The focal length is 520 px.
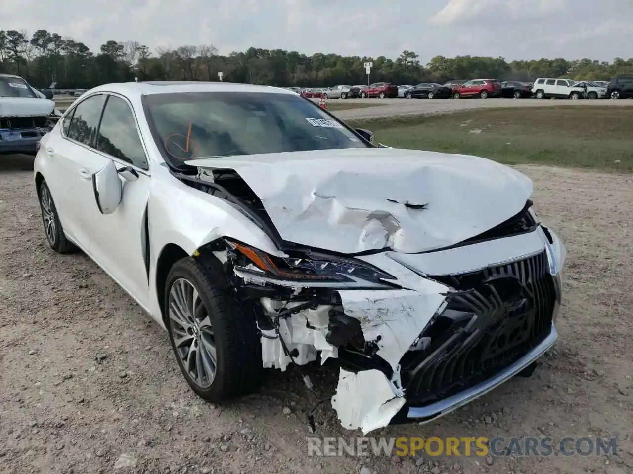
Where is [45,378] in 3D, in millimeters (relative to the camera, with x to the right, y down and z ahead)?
(-1582, 829, 3020)

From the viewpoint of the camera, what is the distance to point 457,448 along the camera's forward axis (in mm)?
2447

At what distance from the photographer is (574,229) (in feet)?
18.7

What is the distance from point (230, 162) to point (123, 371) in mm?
1421

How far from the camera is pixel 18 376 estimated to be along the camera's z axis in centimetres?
304

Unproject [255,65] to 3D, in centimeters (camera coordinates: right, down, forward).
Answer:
(-898, -2519, 7612)

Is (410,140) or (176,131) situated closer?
(176,131)

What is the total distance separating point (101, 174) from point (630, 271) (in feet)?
14.1

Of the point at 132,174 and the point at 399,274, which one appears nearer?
the point at 399,274

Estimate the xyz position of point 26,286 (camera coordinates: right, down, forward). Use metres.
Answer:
(-2.45, 0.42, 4.38)

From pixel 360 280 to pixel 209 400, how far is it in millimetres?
1126

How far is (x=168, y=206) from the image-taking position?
9.21ft

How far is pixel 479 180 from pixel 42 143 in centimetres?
432

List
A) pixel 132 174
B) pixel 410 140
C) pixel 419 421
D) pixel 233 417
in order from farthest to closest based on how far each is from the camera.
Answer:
pixel 410 140, pixel 132 174, pixel 233 417, pixel 419 421

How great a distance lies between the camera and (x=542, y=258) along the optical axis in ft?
8.68

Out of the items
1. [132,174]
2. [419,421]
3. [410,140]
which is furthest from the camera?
[410,140]

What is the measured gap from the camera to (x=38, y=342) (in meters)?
3.44

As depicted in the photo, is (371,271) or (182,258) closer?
(371,271)

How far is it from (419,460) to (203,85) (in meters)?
3.05

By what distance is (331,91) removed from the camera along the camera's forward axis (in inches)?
2028

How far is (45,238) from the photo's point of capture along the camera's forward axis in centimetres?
570

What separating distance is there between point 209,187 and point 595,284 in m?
3.27

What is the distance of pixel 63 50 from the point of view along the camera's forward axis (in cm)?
7562
